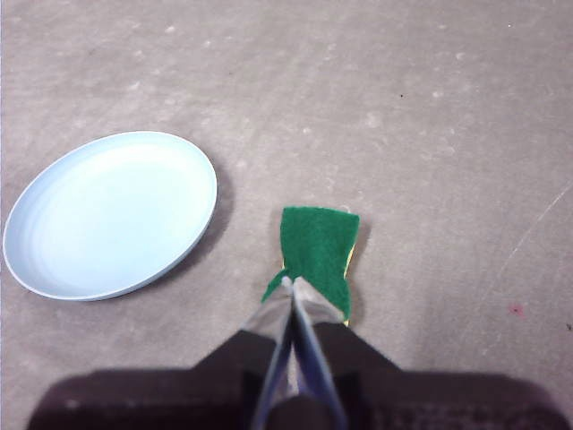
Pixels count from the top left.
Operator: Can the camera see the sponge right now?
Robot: Yes
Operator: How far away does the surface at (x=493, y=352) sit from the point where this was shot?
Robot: About 29.7 cm
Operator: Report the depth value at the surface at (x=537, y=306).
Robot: About 31.4 cm
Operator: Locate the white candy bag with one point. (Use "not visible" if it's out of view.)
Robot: not visible
